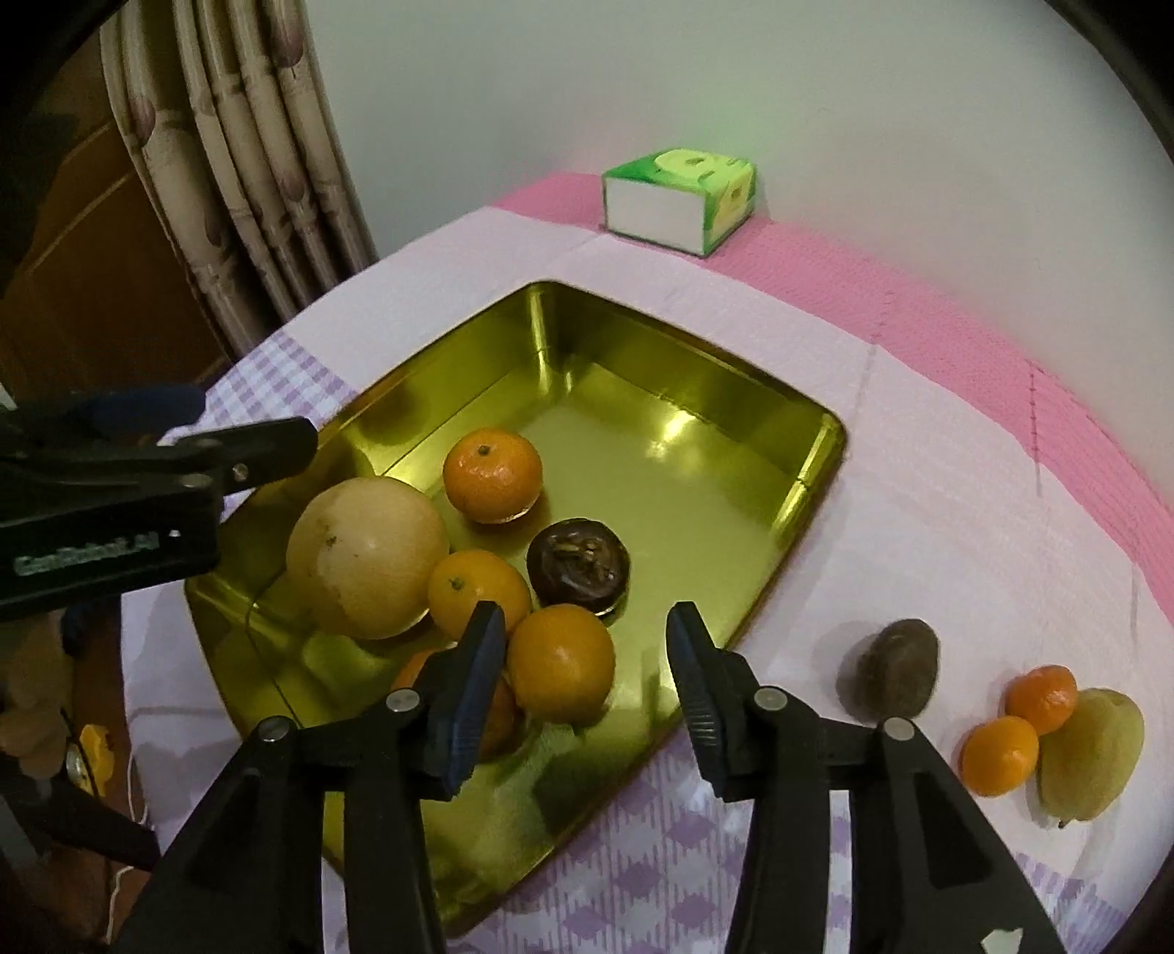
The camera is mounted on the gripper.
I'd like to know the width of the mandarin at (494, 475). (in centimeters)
4.1
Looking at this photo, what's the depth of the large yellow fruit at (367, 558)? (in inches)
5.6
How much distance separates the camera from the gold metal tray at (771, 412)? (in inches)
7.1
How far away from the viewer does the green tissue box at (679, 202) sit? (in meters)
0.287
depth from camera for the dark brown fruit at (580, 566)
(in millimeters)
159
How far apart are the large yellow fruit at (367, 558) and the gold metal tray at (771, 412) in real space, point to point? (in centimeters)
16.9
